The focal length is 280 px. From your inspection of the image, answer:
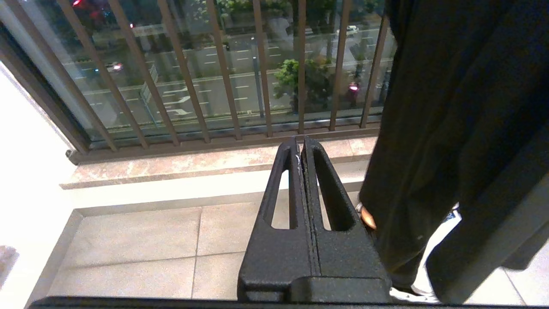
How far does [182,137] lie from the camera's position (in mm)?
1131

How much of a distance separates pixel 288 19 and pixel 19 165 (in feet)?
3.420

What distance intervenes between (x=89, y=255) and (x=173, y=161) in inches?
21.63

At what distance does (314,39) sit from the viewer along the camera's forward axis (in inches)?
34.96

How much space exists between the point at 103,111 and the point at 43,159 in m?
0.298

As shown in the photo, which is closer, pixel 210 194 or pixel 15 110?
pixel 15 110

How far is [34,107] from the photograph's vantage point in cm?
95.7

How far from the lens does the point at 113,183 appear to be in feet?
3.651

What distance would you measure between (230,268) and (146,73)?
780 millimetres

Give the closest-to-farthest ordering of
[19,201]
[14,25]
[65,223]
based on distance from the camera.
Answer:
[14,25], [19,201], [65,223]

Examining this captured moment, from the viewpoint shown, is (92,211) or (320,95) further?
(92,211)

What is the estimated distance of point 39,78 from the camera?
0.918 metres

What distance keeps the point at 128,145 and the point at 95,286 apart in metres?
0.571

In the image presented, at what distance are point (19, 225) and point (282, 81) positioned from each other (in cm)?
109.5

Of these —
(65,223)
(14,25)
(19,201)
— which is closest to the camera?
(14,25)

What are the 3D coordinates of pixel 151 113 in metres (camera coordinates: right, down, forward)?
(-0.470, -0.159, 1.038)

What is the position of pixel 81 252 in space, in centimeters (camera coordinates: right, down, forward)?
(-84.4, 41.6, 118.5)

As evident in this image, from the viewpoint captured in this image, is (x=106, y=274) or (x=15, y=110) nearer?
(x=15, y=110)

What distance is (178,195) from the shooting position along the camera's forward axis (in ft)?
4.085

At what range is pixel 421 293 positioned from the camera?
0.749m

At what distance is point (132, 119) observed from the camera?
1.027 m

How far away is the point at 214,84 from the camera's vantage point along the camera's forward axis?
3.196ft

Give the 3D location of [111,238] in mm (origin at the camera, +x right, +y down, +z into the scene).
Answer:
(-732, 365, 1219)
